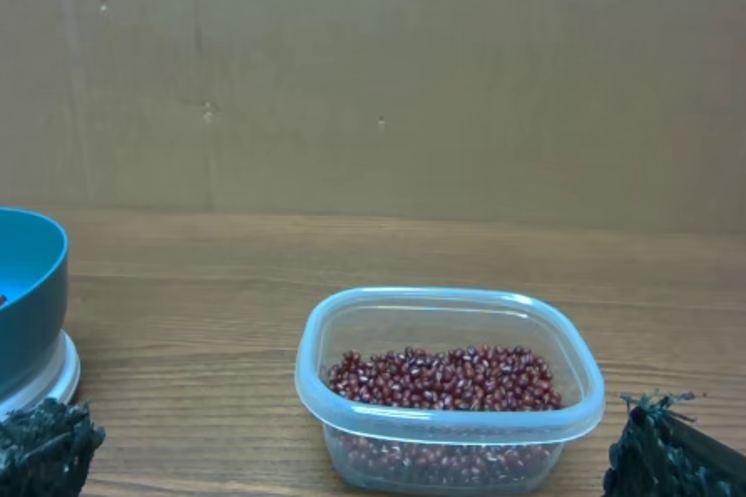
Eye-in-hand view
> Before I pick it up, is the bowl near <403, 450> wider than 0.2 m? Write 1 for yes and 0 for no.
0
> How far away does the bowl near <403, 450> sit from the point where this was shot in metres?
0.263 m.
